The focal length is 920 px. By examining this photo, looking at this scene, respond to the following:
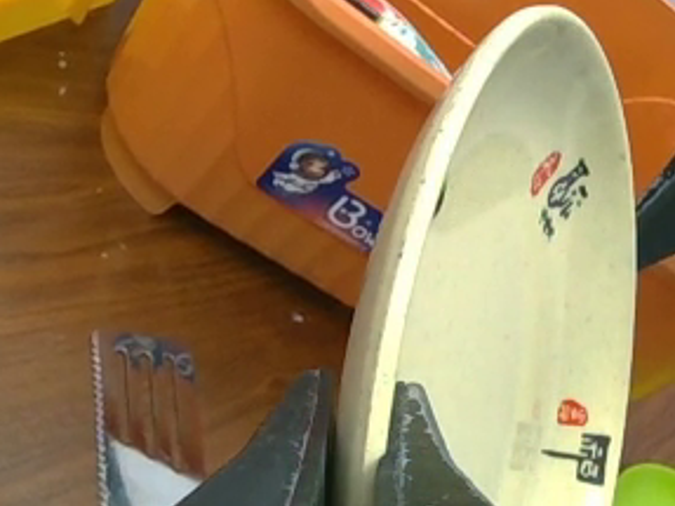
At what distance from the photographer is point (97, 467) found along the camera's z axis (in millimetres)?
372

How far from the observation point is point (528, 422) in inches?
8.75

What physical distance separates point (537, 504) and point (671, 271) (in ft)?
0.678

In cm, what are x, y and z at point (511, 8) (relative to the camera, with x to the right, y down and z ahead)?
(11.8, -16.5, 61.1)

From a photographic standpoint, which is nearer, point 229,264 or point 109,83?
point 109,83

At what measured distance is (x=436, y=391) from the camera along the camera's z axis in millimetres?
182

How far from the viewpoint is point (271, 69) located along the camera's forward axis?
0.372 meters

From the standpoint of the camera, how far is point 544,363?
0.744ft

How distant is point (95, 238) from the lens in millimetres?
435

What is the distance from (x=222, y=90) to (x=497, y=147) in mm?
223

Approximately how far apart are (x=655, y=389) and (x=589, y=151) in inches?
11.90

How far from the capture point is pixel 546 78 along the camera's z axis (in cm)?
18.4

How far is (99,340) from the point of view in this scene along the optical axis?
1.334ft

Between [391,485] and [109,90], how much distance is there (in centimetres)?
37.6

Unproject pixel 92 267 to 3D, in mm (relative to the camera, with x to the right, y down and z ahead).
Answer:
(-110, 6, 426)

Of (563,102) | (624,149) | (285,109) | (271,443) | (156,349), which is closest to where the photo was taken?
(271,443)
